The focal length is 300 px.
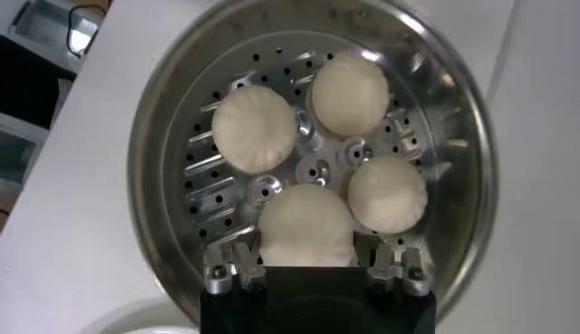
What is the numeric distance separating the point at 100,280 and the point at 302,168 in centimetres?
30.6

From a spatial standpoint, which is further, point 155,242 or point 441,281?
point 441,281

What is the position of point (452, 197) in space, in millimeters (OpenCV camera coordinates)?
(151, 27, 279)

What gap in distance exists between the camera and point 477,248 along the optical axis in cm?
24.8

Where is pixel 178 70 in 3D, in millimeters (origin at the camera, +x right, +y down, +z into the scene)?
(-86, -74, 222)

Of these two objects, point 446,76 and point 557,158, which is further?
point 557,158

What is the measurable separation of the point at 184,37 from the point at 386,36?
18.0 centimetres

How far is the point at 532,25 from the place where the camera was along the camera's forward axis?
52.2 centimetres

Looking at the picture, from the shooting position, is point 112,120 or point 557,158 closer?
point 112,120

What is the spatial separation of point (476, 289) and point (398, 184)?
1.129 feet

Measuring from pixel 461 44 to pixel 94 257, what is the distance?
2.138ft

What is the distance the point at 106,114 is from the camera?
0.390m

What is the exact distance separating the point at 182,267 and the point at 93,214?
0.214 meters

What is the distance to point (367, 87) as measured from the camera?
10.45 inches

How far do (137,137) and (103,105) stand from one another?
237 mm

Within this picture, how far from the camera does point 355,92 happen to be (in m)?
0.266

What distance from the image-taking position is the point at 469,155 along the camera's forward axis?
266 millimetres

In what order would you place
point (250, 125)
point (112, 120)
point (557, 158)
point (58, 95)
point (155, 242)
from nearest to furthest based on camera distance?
point (155, 242)
point (250, 125)
point (112, 120)
point (557, 158)
point (58, 95)

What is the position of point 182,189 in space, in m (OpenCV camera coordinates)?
(-0.101, 0.019, 0.271)

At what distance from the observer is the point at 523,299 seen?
493 mm

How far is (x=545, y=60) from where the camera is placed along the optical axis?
1.699 ft

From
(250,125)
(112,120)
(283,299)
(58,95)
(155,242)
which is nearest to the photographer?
(283,299)

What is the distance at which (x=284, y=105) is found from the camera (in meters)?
0.261
